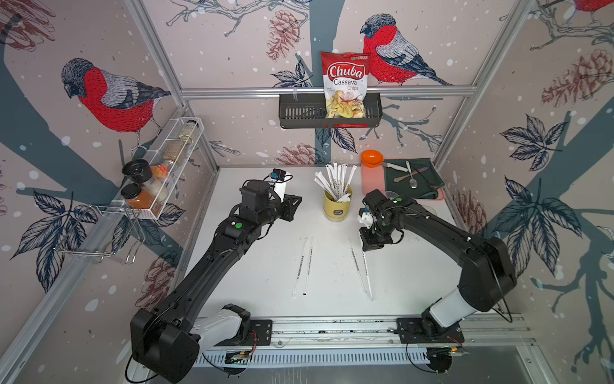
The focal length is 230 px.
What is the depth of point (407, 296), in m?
0.833
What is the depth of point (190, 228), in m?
1.050
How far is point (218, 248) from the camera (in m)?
0.496
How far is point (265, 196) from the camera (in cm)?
57.9
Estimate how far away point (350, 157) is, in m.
1.256
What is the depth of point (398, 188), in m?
1.130
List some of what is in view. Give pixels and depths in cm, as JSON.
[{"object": "yellow straw cup", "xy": [335, 211], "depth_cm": 94.0}, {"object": "metal spoon", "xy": [413, 183], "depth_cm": 114.6}, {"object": "wooden spoon", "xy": [396, 180], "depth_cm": 115.9}, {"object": "orange bowl", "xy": [370, 158], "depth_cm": 120.4}, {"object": "green mat", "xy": [422, 180], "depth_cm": 115.4}, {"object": "white handle knife", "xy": [389, 164], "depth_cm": 121.8}]
